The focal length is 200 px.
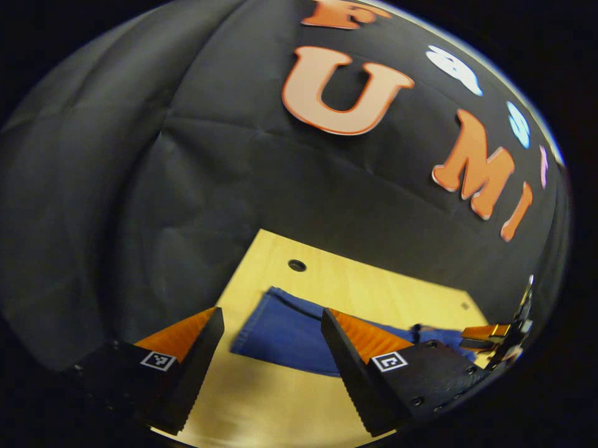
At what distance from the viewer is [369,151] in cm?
50.1

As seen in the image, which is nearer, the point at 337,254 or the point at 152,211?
the point at 152,211

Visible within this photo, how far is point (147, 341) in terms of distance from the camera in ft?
0.228

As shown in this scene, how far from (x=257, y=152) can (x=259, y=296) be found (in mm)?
429

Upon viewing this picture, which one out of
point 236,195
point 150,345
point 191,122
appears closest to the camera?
point 150,345

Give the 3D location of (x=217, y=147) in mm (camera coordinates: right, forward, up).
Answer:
(-223, 492, 251)

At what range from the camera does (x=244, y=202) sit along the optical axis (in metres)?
0.611

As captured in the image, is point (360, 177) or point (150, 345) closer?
point (150, 345)

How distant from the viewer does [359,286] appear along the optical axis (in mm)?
585

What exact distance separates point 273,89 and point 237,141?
200mm

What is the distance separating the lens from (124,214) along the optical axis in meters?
0.437

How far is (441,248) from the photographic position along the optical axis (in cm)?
63.5

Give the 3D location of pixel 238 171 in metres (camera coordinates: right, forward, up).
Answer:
(-0.174, 0.546, 0.177)

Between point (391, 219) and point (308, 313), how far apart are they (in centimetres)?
42.6

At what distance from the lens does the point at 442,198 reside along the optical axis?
53.6cm

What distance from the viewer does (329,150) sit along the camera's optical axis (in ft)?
1.679

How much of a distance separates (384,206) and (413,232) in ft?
0.557

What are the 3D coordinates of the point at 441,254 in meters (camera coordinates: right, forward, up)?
(0.583, 0.649, -0.135)

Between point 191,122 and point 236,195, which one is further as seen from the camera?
point 236,195

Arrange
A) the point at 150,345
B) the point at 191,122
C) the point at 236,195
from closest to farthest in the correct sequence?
the point at 150,345 → the point at 191,122 → the point at 236,195

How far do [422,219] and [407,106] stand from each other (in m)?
0.410

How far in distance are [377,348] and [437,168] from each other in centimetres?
62.5

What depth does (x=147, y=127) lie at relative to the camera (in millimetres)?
367
